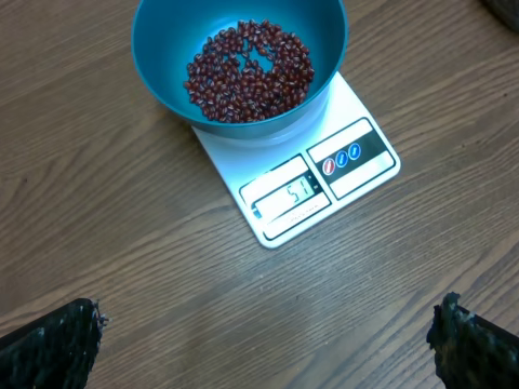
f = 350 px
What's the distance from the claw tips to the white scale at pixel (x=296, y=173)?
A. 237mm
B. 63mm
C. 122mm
A

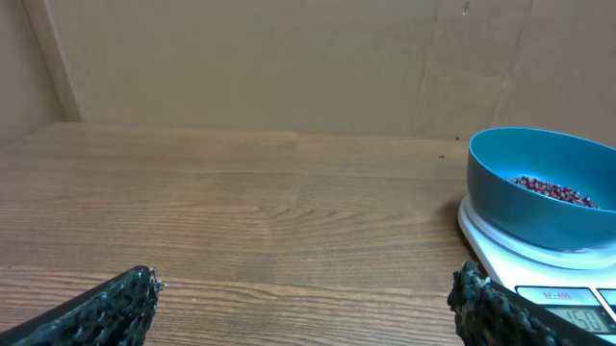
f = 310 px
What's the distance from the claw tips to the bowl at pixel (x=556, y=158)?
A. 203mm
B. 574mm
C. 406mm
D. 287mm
C

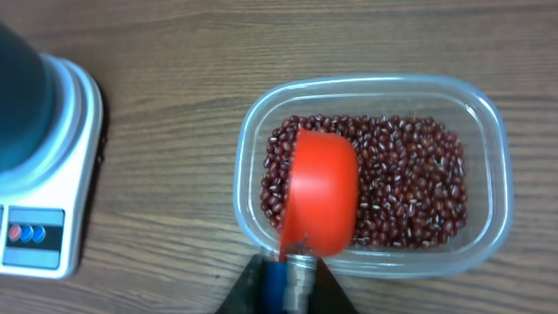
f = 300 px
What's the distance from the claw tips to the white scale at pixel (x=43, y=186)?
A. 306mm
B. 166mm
A

